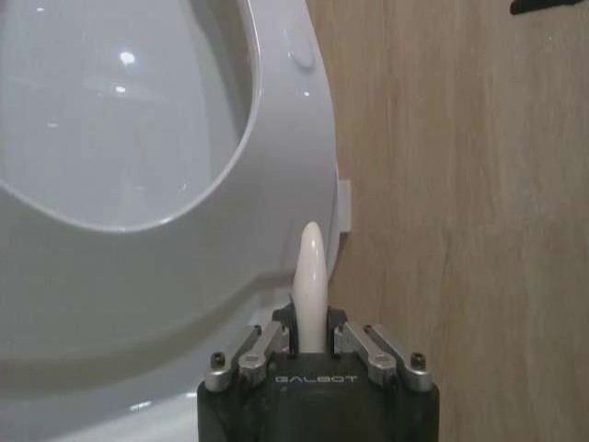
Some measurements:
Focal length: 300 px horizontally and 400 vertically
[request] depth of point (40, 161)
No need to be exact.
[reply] Roughly 8 inches from the viewpoint.
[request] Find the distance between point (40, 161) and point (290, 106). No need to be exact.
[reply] I'd say 7 inches.
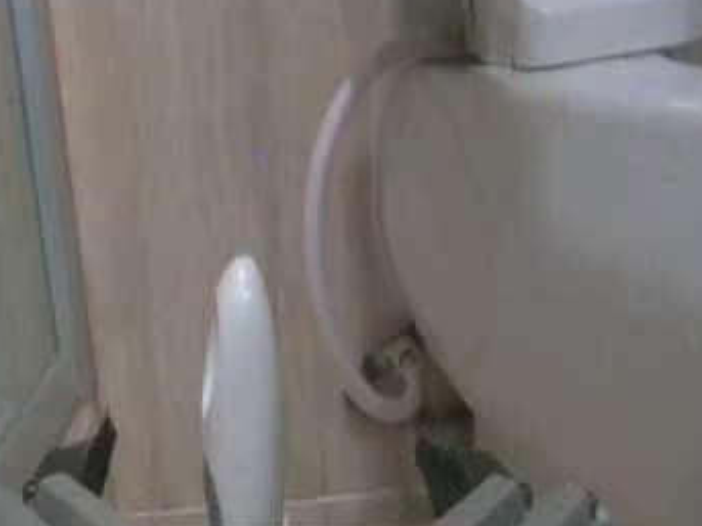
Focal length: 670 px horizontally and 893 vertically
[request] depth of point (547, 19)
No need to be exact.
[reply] Roughly 15 inches from the viewpoint.
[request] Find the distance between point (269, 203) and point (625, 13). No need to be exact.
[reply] I'd say 15 inches.
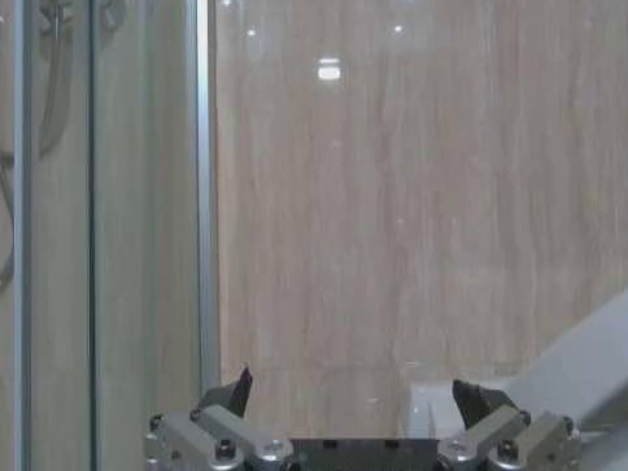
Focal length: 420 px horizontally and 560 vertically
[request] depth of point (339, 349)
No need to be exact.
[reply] Roughly 33 inches from the viewpoint.
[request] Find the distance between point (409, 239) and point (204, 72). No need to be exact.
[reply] I'd say 19 inches.
